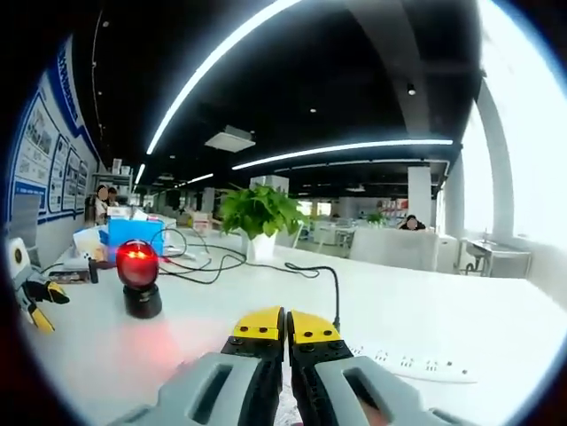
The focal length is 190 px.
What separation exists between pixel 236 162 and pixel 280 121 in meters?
2.313

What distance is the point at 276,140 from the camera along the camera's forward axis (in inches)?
157.23

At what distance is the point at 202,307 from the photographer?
32.0 centimetres

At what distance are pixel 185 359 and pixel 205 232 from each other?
1144 millimetres

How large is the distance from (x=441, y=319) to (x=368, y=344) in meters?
0.195

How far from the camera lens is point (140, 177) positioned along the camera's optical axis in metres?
4.711

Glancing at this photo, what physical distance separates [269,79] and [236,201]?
2.371 meters

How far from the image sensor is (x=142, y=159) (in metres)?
4.318

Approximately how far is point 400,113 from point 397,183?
2.591 meters

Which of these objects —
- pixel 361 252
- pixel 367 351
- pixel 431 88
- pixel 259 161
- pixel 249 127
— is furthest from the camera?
pixel 259 161

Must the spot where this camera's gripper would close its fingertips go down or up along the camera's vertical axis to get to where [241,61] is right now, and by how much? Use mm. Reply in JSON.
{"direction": "up", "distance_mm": 2074}

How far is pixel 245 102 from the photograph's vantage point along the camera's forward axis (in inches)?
104.21

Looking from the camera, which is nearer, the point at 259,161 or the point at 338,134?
the point at 338,134

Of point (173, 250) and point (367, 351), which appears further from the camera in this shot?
point (173, 250)

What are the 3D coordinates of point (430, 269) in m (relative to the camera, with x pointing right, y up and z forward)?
(0.594, -0.221, 0.647)

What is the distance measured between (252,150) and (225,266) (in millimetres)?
4404

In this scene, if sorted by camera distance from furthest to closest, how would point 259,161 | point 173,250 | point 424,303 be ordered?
point 259,161 → point 173,250 → point 424,303

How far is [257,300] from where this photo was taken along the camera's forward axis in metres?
0.392

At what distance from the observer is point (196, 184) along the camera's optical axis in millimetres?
5145

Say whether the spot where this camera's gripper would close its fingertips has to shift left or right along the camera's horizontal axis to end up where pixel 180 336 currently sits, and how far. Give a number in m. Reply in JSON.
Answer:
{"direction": "left", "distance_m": 0.190}

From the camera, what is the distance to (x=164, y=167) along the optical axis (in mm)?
4822

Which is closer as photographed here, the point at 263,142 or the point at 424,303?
the point at 424,303

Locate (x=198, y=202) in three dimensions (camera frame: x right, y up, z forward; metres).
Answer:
(-2.839, 0.477, 5.043)

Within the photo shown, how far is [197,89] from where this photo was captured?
2134 millimetres

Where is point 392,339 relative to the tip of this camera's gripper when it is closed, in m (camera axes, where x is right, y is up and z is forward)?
(0.155, -0.149, 0.111)

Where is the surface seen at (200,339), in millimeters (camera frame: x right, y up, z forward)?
(-145, -186, 219)

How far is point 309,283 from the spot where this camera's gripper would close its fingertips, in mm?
417
